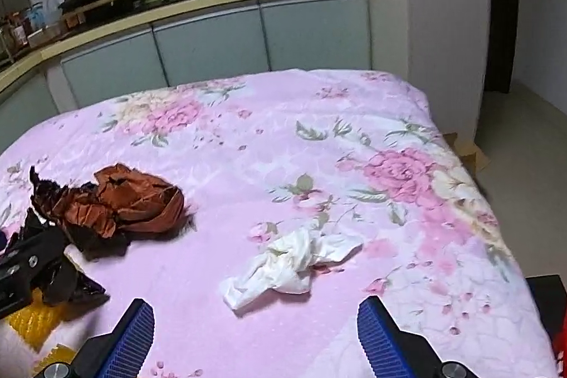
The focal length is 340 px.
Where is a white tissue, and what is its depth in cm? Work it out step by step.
Location: (282, 268)
Edge pixels: (269, 243), (309, 290)
Span in the image = √((309 − 269)² + (290 − 243)²) = 62 px
Physical span ≈ 4.0 cm
Distance = focal length × physical span ÷ span in the image = 340 × 4.0 ÷ 62 = 21.9 cm
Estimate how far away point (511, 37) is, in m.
1.553
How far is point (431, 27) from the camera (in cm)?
79.4
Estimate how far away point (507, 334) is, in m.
0.154
